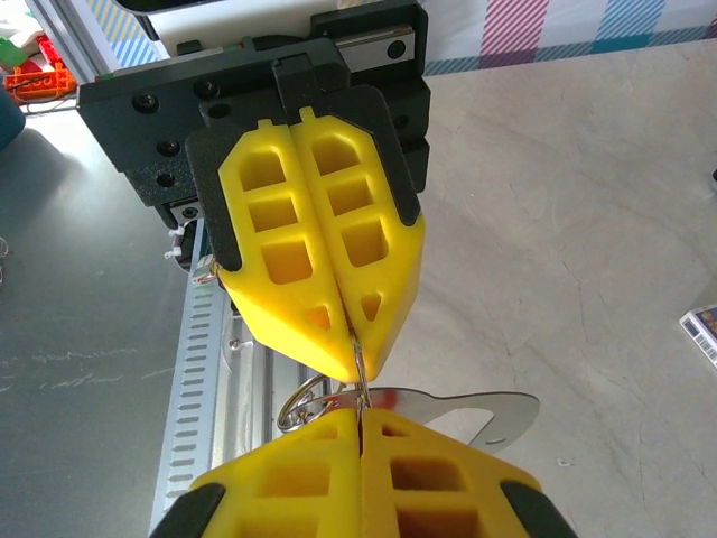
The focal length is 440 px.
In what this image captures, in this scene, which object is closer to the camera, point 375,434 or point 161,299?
point 375,434

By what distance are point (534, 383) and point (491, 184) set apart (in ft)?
0.747

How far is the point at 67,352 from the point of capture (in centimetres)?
40.2

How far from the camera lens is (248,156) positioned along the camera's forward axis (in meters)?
0.105

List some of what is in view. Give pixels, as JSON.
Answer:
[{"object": "keyring", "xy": [300, 400]}]

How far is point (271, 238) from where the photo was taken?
0.101 metres

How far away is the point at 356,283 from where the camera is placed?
0.101 meters

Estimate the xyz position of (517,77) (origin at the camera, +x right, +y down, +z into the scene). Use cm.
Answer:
(22.5, -26.4, 60.0)

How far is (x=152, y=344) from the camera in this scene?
40.1 centimetres

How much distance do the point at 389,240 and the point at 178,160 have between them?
7.3cm

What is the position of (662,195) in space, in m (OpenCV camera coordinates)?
(0.321, -0.078, 0.453)

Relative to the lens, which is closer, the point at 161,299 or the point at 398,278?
the point at 398,278

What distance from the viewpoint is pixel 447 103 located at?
576mm

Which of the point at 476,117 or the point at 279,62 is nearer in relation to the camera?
the point at 279,62

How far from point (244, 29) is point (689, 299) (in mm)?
424

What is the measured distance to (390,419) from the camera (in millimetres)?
85

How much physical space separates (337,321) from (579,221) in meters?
0.420

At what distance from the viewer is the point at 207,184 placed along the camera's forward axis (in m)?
0.104
